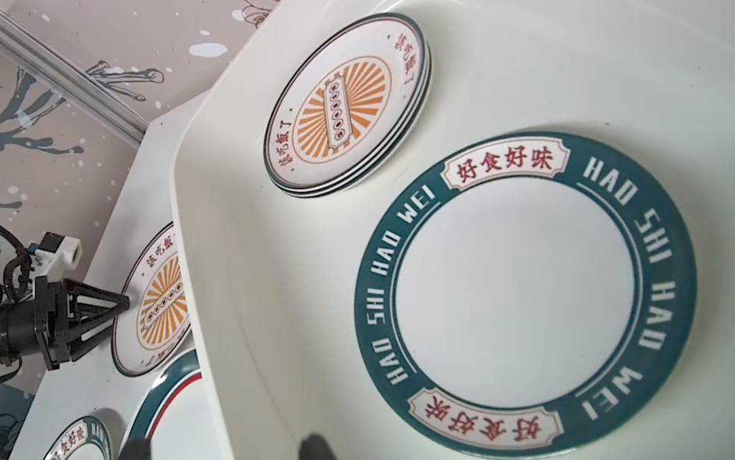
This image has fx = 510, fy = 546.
By how much does the camera's distance to the spot at [220, 245] exceed its distance to the spot at [666, 418] (centimeters)?
Answer:
About 17.9 cm
By how much does the camera's distance to the spot at [375, 86] exceed its distance to the spot at [556, 218] (centimeters)?
Answer:
About 13.2 cm
By how much does the camera's distance to the spot at [89, 79] exceed its distance to the spot at [280, 19] (centimeters)?
Answer:
About 28.3 cm
The spot at [500, 169] — depth (centimeters)?
Answer:
About 36.0 cm
